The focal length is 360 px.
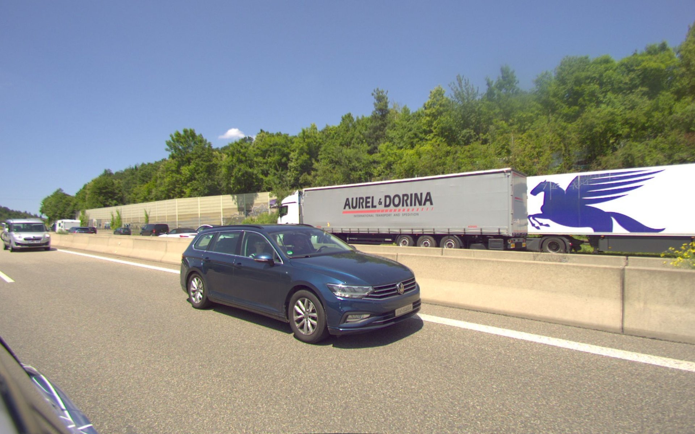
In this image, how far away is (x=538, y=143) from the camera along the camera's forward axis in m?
33.4

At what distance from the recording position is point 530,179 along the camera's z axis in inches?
609

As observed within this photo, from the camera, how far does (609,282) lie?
481 cm

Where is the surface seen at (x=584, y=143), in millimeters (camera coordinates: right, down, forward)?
(21213, -6175, 31635)

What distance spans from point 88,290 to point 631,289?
10170 mm

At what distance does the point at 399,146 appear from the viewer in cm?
4507

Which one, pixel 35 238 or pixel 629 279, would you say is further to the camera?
pixel 35 238

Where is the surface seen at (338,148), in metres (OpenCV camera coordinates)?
(-0.51, -8.40, 46.10)

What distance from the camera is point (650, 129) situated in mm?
31458

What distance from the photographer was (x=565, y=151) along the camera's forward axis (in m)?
33.1

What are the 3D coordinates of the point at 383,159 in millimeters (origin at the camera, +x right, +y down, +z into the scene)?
(5008, -6623, 43633)

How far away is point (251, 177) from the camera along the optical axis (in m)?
56.1

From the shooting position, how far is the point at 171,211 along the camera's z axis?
60.6 metres

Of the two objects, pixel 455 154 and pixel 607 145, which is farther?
pixel 455 154

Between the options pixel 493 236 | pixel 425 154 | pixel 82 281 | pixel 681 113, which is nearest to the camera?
pixel 82 281

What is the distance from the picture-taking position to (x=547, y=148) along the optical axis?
110 feet

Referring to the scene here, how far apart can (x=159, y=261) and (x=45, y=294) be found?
20.3 feet

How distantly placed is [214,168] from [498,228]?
5755cm

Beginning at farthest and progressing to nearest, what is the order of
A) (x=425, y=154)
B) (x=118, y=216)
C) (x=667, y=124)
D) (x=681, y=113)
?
(x=118, y=216)
(x=425, y=154)
(x=667, y=124)
(x=681, y=113)

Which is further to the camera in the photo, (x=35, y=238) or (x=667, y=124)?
(x=667, y=124)

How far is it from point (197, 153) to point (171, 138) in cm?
884

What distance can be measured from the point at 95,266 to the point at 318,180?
3563 cm

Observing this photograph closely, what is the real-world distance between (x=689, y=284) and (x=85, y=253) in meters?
24.0
